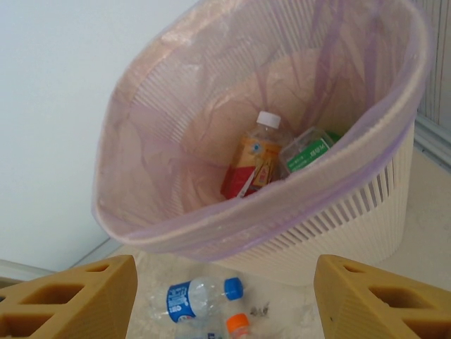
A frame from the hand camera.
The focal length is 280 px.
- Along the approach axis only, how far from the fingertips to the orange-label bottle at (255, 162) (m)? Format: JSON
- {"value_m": 0.251}
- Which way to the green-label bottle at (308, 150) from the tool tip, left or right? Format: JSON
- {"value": "right"}
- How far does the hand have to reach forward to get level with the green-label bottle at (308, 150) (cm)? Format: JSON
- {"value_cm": 24.5}
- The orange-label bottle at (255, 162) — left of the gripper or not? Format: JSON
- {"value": false}
